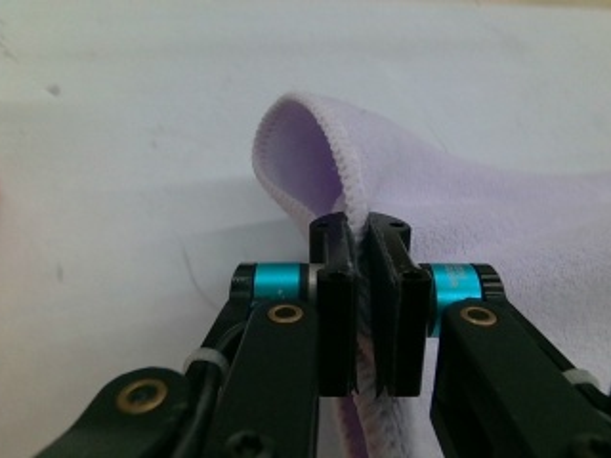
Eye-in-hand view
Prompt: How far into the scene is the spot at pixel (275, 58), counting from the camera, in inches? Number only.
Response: 9.7

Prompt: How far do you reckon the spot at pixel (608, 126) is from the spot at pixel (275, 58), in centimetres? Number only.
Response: 22.5

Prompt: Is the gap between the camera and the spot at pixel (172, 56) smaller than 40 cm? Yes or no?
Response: Yes

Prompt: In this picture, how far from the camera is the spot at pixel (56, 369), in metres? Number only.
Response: 0.129

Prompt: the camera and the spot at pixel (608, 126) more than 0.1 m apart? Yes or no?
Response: Yes

